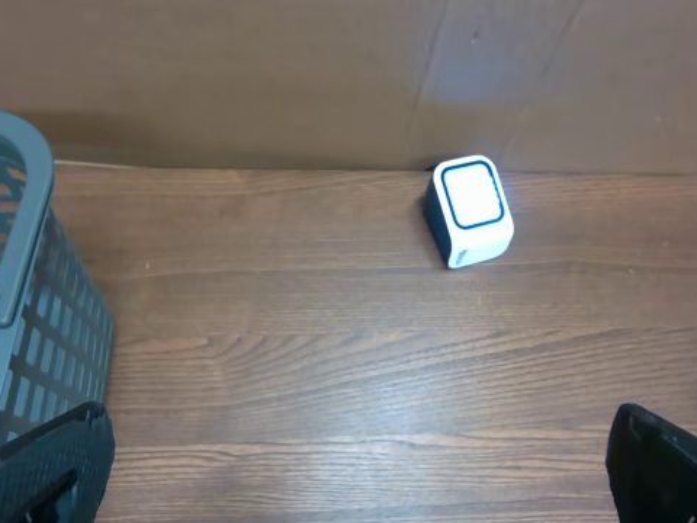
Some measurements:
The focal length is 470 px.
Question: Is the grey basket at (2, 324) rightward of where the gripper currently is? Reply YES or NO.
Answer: NO

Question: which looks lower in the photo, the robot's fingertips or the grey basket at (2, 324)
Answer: the robot's fingertips

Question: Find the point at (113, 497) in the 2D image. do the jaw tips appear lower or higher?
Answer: higher

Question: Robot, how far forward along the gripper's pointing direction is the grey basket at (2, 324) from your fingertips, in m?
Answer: 0.173 m

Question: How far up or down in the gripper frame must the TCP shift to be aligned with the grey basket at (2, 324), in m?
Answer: down by 0.091 m

